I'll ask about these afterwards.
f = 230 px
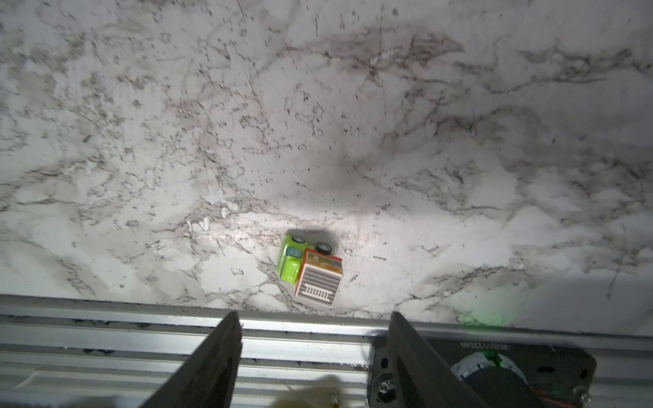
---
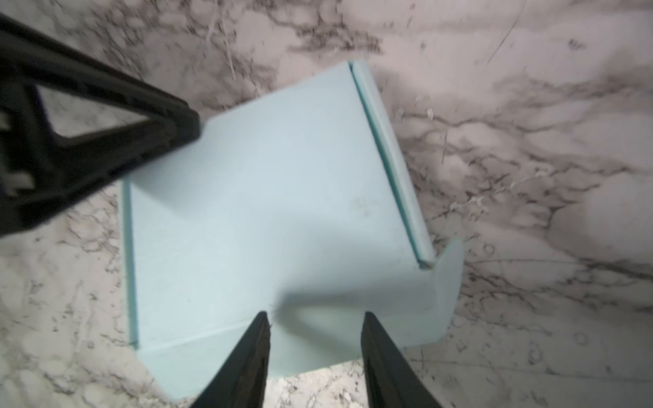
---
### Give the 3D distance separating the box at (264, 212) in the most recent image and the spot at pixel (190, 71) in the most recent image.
15.9 cm

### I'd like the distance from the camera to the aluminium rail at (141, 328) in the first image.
21.0 cm

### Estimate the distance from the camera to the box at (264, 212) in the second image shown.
11.2 cm

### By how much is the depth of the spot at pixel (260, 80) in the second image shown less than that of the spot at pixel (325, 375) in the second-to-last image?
3.9 cm

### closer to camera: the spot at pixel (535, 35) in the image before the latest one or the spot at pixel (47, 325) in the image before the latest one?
The spot at pixel (535, 35) in the image before the latest one

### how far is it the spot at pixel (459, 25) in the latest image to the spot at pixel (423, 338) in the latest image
18.2 cm

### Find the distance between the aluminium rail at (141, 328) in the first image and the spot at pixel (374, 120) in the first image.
26.8 cm

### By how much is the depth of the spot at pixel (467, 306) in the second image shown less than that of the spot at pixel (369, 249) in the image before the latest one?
7.0 cm

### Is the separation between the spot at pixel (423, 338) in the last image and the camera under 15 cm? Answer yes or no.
Yes

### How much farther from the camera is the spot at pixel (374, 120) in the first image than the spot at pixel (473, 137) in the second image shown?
3.6 cm

